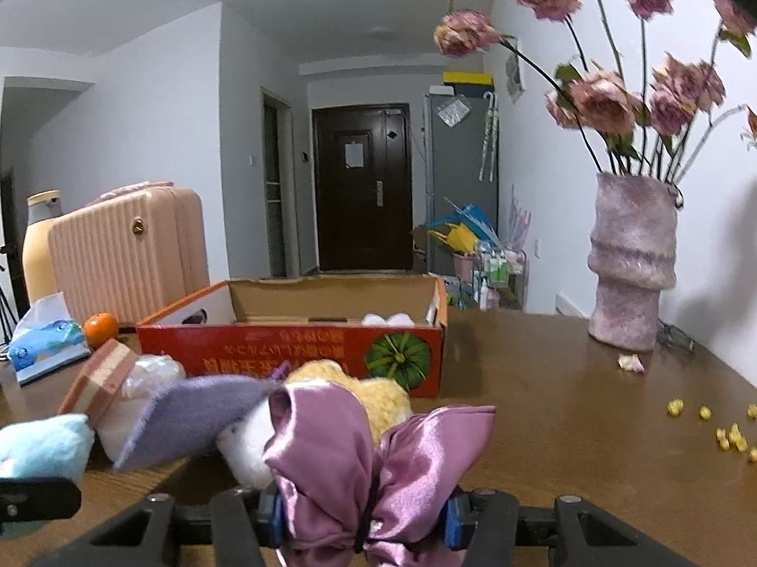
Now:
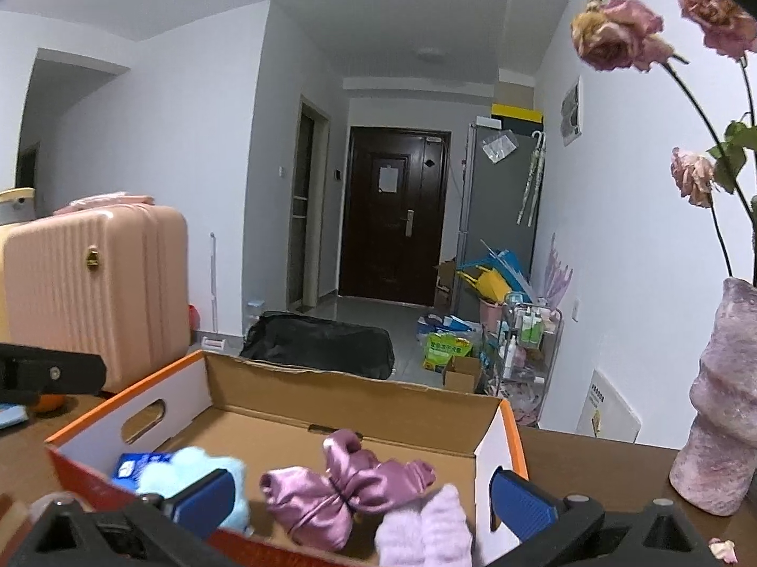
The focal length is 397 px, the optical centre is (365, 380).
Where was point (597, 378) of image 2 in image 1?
[560, 301]
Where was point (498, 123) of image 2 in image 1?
[450, 89]
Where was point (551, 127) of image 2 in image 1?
[499, 88]
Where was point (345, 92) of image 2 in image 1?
[302, 77]
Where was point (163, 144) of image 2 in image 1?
[136, 150]
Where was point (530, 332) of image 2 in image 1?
[498, 273]
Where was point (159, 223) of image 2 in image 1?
[182, 199]
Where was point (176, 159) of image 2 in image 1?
[151, 162]
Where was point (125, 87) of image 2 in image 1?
[92, 101]
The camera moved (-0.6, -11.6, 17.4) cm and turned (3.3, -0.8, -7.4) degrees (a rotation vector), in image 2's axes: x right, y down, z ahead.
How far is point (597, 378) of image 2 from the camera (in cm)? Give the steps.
Same point in image 1: (560, 301)
Lens distortion: too large to triangulate
Depth by eye ≈ 118.1 cm
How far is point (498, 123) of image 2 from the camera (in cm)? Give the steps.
Same point in image 1: (450, 89)
Lens distortion: too large to triangulate
Depth by eye ≈ 229.0 cm
